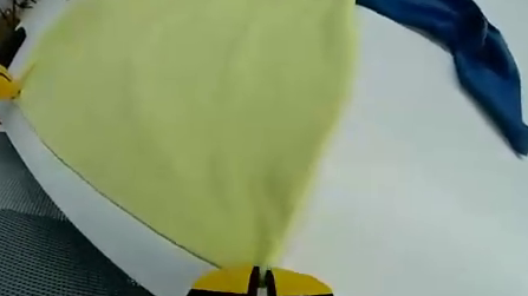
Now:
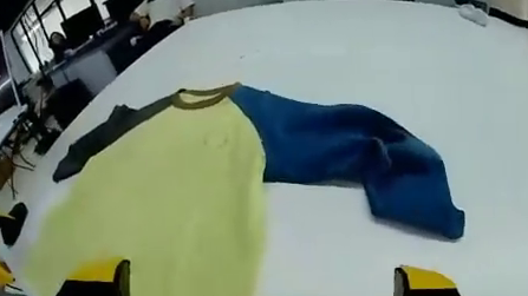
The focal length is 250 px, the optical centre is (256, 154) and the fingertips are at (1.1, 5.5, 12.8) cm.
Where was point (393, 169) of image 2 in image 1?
[482, 52]
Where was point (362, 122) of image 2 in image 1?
out of view
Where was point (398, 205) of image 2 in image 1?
[482, 88]
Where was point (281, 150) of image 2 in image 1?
out of view
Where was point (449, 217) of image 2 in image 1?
[521, 130]
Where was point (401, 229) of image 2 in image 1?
[481, 113]
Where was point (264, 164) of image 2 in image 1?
out of view
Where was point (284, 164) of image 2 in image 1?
out of view
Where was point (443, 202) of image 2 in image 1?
[516, 111]
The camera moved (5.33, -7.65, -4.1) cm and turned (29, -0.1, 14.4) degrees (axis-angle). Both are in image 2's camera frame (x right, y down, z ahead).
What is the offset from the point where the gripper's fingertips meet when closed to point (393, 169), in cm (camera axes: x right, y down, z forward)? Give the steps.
In image 1: (482, 52)
Lens distortion: too large to triangulate
Depth ≈ 22.5 cm
Right of the camera ≈ 13.9 cm
Down from the camera ≈ 1.5 cm
Offset = (right, down, depth) − fingertips = (13.9, 1.5, 22.5) − (1.1, 5.5, 12.8) = (12.8, -4.0, 9.7) cm
Between the fingers? no
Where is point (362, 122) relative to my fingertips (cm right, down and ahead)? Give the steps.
In image 1: out of view, so can't triangulate
Depth ≈ 27.9 cm
Right of the camera ≈ 12.7 cm
Down from the camera ≈ -3.9 cm
Offset = (right, down, depth) − fingertips = (12.7, -3.9, 27.9) − (1.1, 5.5, 12.8) = (11.6, -9.4, 15.1) cm
Between the fingers? no
